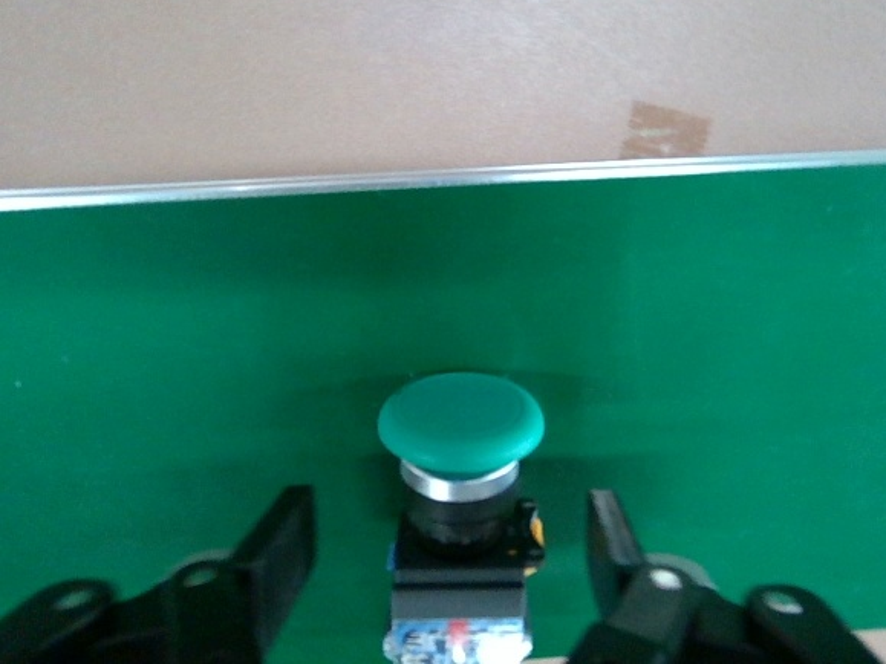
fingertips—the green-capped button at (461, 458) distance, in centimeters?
3.9 cm.

